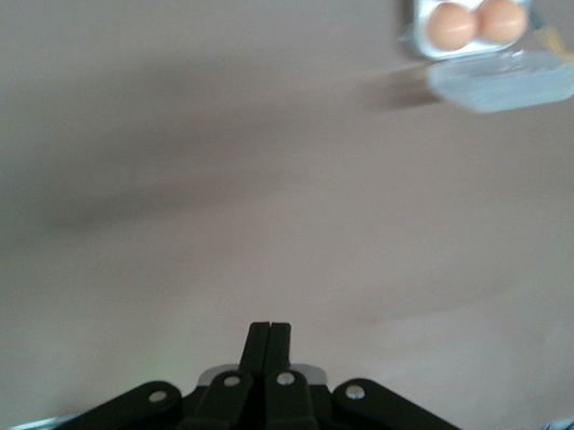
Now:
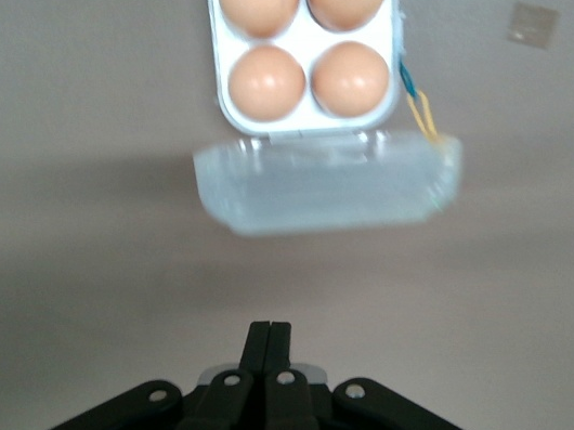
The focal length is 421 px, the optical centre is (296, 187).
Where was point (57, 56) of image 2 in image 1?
[304, 19]
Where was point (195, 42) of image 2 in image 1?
[390, 1]
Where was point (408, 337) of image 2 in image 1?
[507, 184]
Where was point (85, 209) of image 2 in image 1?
[314, 120]
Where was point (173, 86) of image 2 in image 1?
[375, 32]
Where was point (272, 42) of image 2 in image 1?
[455, 1]
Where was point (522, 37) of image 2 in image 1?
out of view
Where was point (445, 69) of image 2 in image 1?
[543, 4]
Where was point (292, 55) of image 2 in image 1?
[468, 8]
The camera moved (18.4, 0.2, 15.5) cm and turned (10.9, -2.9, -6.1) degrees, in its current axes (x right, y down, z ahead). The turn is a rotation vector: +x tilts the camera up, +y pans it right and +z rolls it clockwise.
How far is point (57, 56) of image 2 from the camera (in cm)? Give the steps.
In image 1: (304, 19)
Lens distortion: small
With the camera's turn undone = (304, 19) rotated by (-10.9, 2.9, 6.1) degrees = (337, 109)
Parallax in x = 337 - 57 = 280 px
Pixels from centre = 337 - 296 = 41 px
Depth = (focal length * move right - pixels from centre * move ahead) / parallax = (421 * 18.4 - 41 * 15.5) / 280 = (7746.4 - 635.5) / 280 = 7110.9 / 280 = 25.4 cm
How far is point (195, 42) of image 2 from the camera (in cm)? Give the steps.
In image 1: (390, 1)
Lens distortion: small
With the camera's turn undone = (390, 1) rotated by (-10.9, 2.9, 6.1) degrees = (421, 100)
Parallax in x = 421 - 195 = 226 px
Pixels from centre = 421 - 296 = 125 px
Depth = (focal length * move right - pixels from centre * move ahead) / parallax = (421 * 18.4 - 125 * 15.5) / 226 = (7746.4 - 1937.5) / 226 = 5808.9 / 226 = 25.7 cm
